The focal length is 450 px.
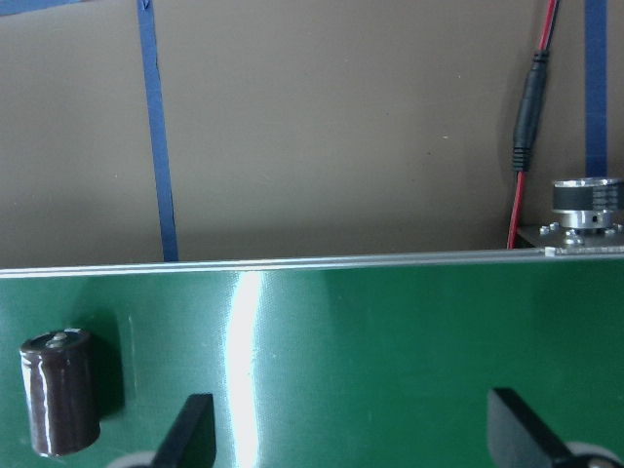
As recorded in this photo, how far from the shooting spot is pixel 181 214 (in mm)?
280

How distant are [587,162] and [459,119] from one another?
68 millimetres

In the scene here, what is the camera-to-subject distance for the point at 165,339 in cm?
22.1

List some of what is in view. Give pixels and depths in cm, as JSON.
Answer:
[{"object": "capacitor", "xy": [61, 393], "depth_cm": 21.4}]

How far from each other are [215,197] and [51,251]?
12.6 cm

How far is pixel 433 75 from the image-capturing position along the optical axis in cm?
24.0

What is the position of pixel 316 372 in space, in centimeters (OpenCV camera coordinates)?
(-0.1, 6.5, 20.8)

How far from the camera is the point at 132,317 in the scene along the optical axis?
0.22 meters

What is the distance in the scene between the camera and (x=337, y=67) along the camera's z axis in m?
0.25

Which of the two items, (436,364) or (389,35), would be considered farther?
(389,35)

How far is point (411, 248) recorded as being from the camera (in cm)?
25.4

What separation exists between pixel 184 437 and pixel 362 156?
177 millimetres

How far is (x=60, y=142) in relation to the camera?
0.29 m

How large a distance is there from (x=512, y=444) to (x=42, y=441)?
0.21 meters

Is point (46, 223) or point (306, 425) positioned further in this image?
point (46, 223)

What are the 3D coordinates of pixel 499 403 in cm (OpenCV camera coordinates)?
(5.5, 5.2, 13.6)

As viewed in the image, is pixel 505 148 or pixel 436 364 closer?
pixel 436 364

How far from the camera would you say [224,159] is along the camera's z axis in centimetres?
27.0
